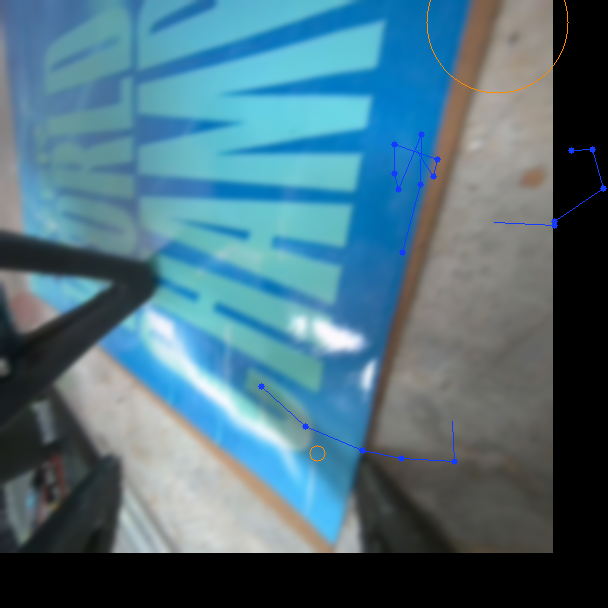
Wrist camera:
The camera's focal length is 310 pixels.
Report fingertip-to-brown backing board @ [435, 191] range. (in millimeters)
89
